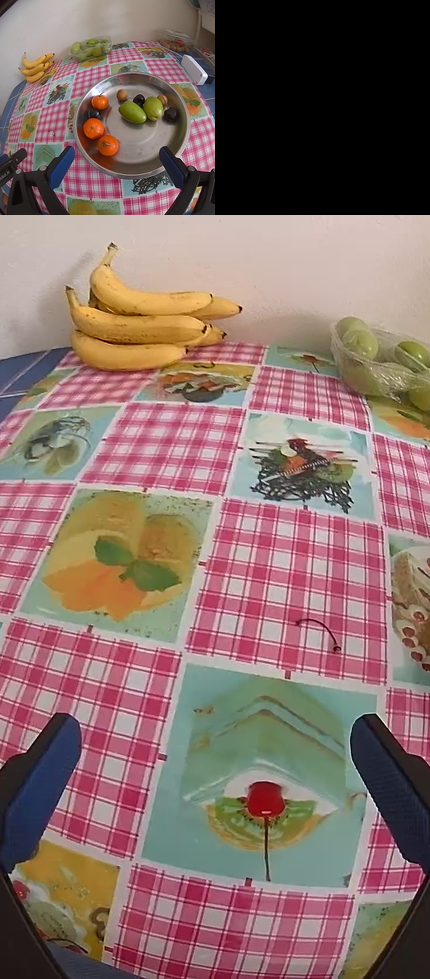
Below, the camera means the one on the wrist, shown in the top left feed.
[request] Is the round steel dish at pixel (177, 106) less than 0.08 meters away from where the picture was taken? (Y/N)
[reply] N
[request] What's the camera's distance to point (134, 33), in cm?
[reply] Around 39.6 centimeters
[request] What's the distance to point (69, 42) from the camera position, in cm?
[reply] Around 42.9 centimeters
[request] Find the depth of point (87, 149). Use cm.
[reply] Around 16.9 centimeters
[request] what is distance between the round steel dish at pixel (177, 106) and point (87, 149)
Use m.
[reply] Around 0.203 meters
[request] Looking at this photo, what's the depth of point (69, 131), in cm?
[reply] Around 22.9 centimeters
